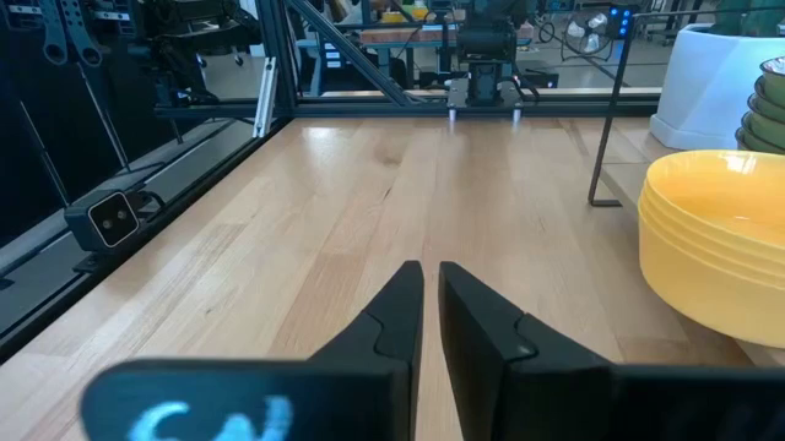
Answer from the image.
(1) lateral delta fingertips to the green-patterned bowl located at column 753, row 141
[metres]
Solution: Should be 0.266m right.
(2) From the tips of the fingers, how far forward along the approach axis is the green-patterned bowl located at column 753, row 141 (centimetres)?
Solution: I'd say 20.7cm.
